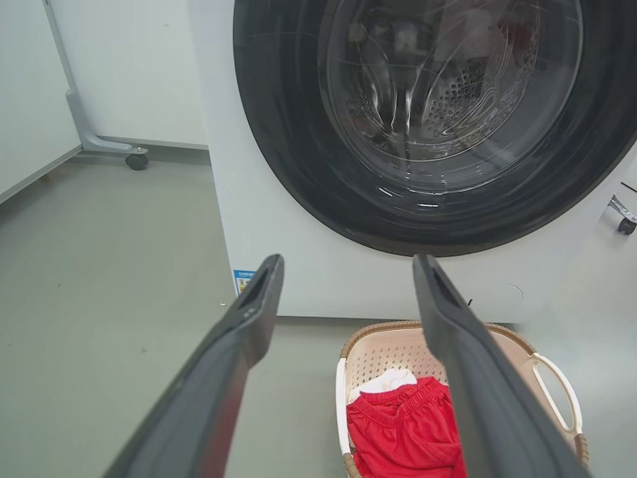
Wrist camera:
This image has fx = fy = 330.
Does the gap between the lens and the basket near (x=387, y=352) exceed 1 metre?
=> nope
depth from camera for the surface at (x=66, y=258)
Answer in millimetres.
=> 817 millimetres
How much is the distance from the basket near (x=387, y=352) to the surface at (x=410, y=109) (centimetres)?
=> 37.2 centimetres
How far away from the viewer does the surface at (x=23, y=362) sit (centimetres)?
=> 58.8 centimetres
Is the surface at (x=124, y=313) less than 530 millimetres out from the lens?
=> nope
